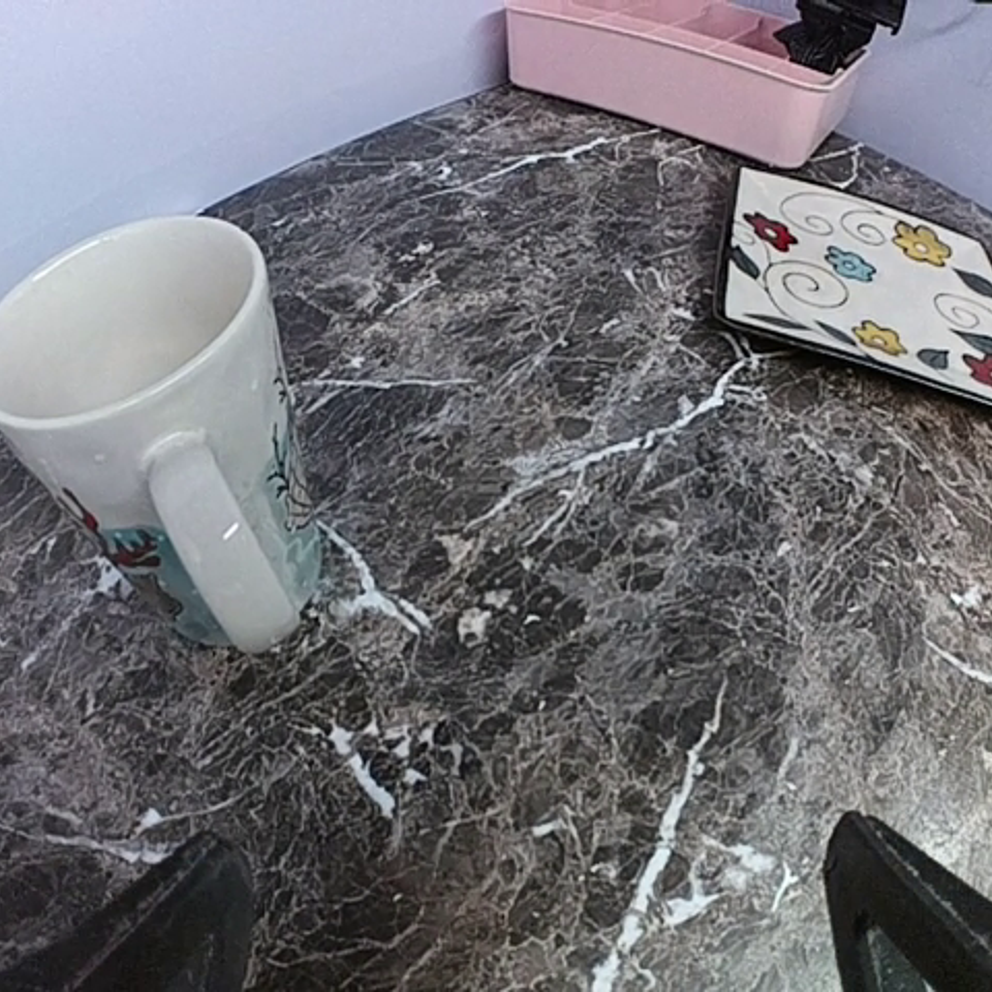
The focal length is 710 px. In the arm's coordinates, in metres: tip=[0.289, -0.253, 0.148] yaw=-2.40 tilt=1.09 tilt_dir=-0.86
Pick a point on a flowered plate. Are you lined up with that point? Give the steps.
Flowered plate: pixel (827, 269)
Going straight down, the gripper lands at: (512, 932)
Offset right in the image ≈ 0.199 m
Offset up in the image ≈ 0.358 m
Image right, in the arm's axes = (cos(yaw), sin(yaw)) = (cos(-2.40), sin(-2.40)) = (-0.737, -0.675)
Image up, in the arm's axes = (-sin(yaw), cos(yaw)) = (0.675, -0.737)
Move = offset right * image right + offset up * image up = 0.199 * (-0.737, -0.675) + 0.358 * (0.675, -0.737) = (0.095, -0.398) m
Goal = tip + move = (0.289, -0.253) + (0.095, -0.398) = (0.384, -0.651) m
Length of the move = sqrt(0.095^2 + (-0.398)^2) = 0.409 m
Lined up (within 0.02 m)? 0.409 >= 0.02, so no
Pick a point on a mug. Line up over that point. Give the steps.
Mug: pixel (125, 370)
Going straight down, the gripper lands at: (512, 932)
Offset right in the image ≈ -0.140 m
Offset up in the image ≈ 0.155 m
Image right, in the arm's axes = (cos(yaw), sin(yaw)) = (cos(-2.40), sin(-2.40)) = (-0.737, -0.675)
Image up, in the arm's axes = (-sin(yaw), cos(yaw)) = (0.675, -0.737)
Move = offset right * image right + offset up * image up = -0.140 * (-0.737, -0.675) + 0.155 * (0.675, -0.737) = (0.208, -0.020) m
Goal = tip + move = (0.289, -0.253) + (0.208, -0.020) = (0.497, -0.273) m
Length of the move = sqrt(0.208^2 + (-0.020)^2) = 0.209 m
Lined up already (within 0.02 m)? 0.209 >= 0.02, so no
